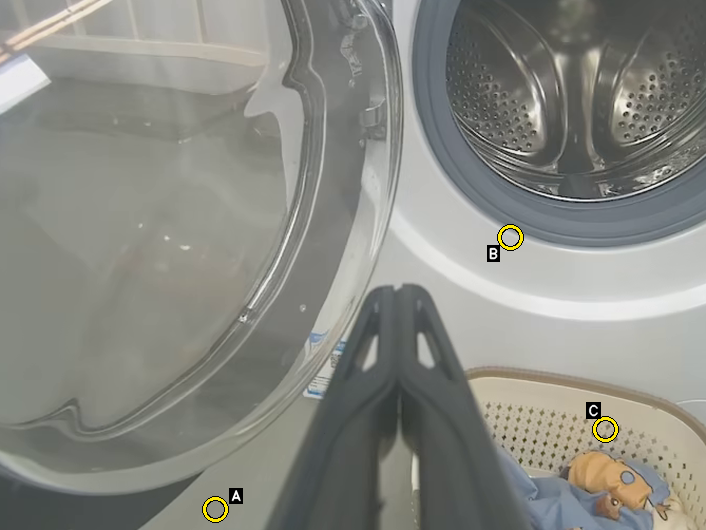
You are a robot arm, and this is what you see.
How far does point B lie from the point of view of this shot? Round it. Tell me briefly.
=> Roughly 19 in.
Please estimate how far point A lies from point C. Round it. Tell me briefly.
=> About 16 in apart.
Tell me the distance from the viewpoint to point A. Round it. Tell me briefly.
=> I'd estimate 23 in.
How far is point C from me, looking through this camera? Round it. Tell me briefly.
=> Approximately 22 in.
